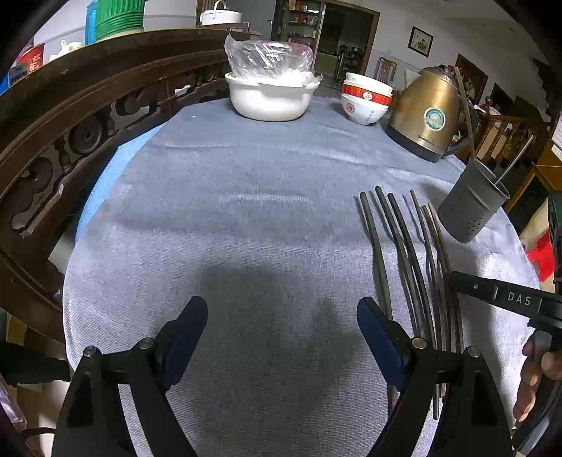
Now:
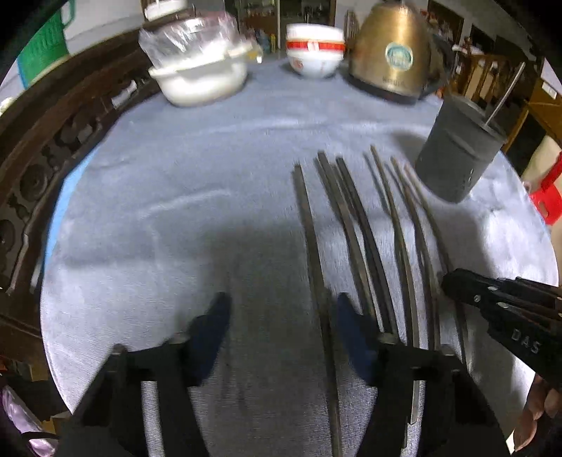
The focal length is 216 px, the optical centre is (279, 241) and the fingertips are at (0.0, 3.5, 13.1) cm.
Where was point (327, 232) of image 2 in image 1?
[384, 244]
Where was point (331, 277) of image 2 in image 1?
[388, 276]
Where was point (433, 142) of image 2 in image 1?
[455, 193]
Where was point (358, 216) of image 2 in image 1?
[404, 238]
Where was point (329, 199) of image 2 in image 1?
[384, 222]
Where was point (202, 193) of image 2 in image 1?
[284, 195]
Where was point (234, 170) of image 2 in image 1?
[308, 185]
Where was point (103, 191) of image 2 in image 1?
[170, 168]
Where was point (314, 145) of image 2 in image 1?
[367, 180]
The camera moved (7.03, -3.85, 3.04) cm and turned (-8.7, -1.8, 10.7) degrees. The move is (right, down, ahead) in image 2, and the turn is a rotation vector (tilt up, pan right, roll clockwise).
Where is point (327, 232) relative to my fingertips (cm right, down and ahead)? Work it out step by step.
In image 1: (384, 244)
Lens distortion: too large to triangulate
Depth ≈ 16.3 cm
Right of the camera = (x − centre x) × depth ÷ focal length = (327 − 279) × 16.3 ÷ 216 = 3.6 cm
Down from the camera = (y − centre y) × depth ÷ focal length = (232 − 241) × 16.3 ÷ 216 = -0.7 cm
From the fingertips = (right, down, depth) − fingertips = (3.6, -0.7, 16.3) − (0.0, 3.5, 13.1) = (3.6, -4.2, 3.2) cm
If I closed now, would that point be between the fingertips? no
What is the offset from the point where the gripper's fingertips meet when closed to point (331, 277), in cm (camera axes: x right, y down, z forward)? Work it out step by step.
In image 1: (388, 276)
Lens distortion: too large to triangulate
Depth ≈ 14.6 cm
Right of the camera = (x − centre x) × depth ÷ focal length = (331 − 279) × 14.6 ÷ 216 = 3.5 cm
Down from the camera = (y − centre y) × depth ÷ focal length = (277 − 241) × 14.6 ÷ 216 = 2.4 cm
From the fingertips = (right, down, depth) − fingertips = (3.5, 2.4, 14.6) − (0.0, 3.5, 13.1) = (3.5, -1.1, 1.5) cm
If I closed now, would that point be between the fingertips? no
